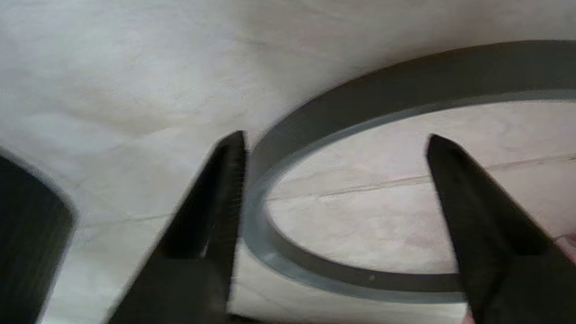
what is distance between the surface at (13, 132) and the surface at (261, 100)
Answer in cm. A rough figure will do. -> Straight line: 15 cm.
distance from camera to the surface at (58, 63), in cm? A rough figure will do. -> Approximately 18 cm.
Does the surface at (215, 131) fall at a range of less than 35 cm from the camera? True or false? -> True.
